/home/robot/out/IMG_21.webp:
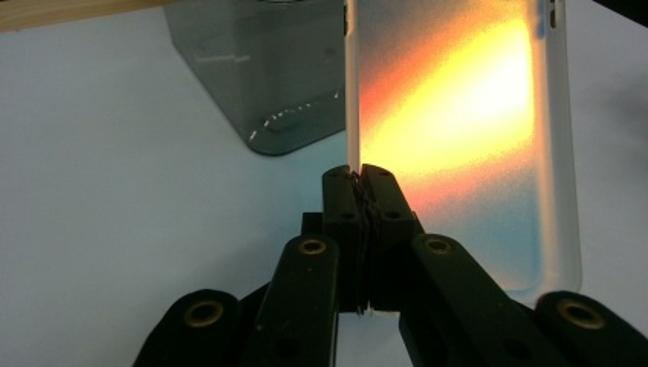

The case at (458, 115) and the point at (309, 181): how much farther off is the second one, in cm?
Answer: 10.2 cm.
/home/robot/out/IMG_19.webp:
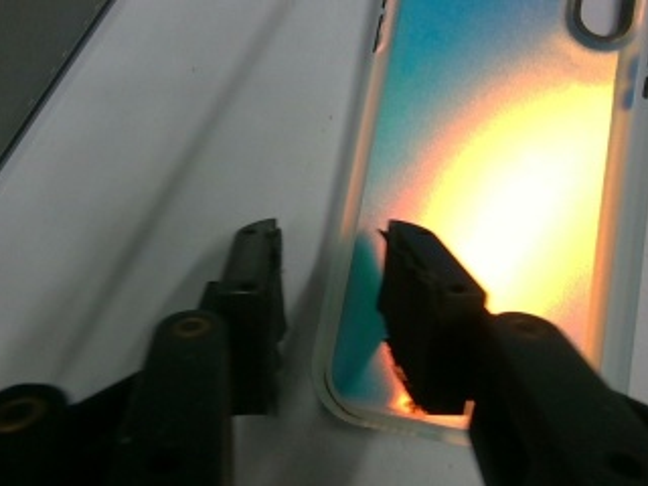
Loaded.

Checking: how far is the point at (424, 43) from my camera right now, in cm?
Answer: 12.4 cm.
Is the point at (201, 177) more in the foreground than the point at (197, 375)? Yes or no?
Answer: No.
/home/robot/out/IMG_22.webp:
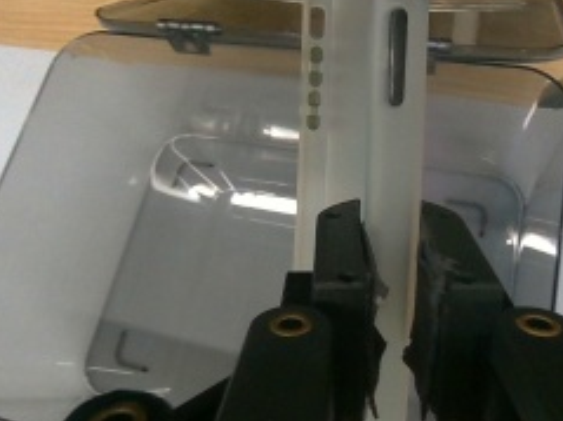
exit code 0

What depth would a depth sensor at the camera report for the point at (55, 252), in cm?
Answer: 27.0 cm.
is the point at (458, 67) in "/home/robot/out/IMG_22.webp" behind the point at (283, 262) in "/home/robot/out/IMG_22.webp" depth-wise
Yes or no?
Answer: No.
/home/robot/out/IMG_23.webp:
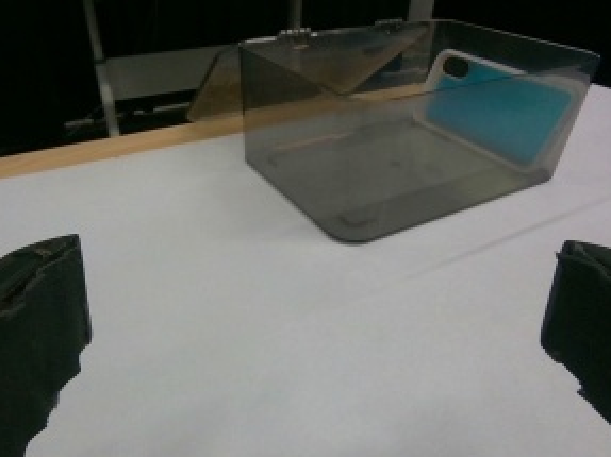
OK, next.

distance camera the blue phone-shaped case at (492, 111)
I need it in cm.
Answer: 31.5 cm.
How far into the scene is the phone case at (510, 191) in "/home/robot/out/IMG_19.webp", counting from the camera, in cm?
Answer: 12.1 cm.
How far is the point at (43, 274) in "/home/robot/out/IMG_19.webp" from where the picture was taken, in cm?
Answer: 10.5 cm.
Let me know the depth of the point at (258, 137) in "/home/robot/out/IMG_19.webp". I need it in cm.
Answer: 11.6 cm.
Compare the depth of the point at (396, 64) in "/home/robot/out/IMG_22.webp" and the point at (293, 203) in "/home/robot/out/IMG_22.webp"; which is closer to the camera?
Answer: The point at (396, 64) in "/home/robot/out/IMG_22.webp".
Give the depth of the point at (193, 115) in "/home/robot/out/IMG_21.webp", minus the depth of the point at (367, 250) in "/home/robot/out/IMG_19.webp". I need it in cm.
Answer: 11.4 cm.
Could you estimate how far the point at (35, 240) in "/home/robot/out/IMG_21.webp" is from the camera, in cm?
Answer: 16.5 cm.
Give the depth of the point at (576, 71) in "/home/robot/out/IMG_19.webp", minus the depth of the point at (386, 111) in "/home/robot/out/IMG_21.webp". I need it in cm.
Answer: 2.1 cm.
